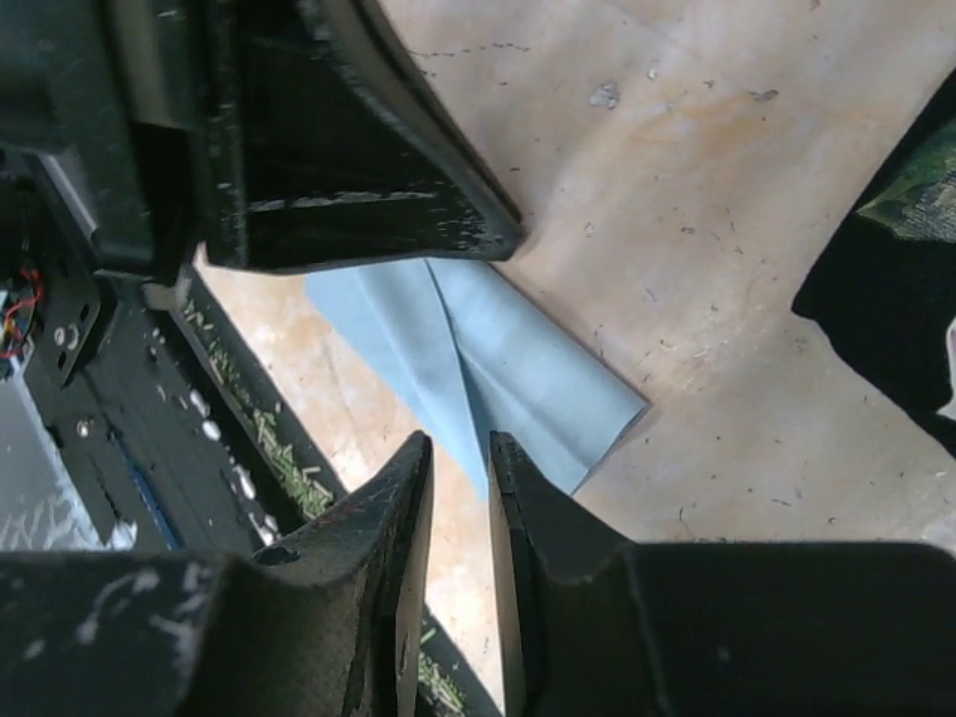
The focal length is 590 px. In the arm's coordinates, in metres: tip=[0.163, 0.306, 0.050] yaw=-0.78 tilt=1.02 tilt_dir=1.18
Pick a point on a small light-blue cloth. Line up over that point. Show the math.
Small light-blue cloth: at (480, 365)
Going straight down, the gripper lands at: (530, 432)
Offset right in the image ≈ -0.018 m
Offset up in the image ≈ 0.021 m
Image right, in the arm's axes = (cos(yaw), sin(yaw)) = (cos(-0.78), sin(-0.78)) = (0.711, -0.703)
Image up, in the arm's axes = (-sin(yaw), cos(yaw)) = (0.703, 0.711)
Move = offset right * image right + offset up * image up = -0.018 * (0.711, -0.703) + 0.021 * (0.703, 0.711) = (0.002, 0.028) m
New position = tip + move = (0.163, 0.306) + (0.002, 0.028) = (0.165, 0.334) m
Length of the move = sqrt(0.002^2 + 0.028^2) = 0.028 m
Lined up to begin with (within 0.02 m)? 0.028 >= 0.02, so no
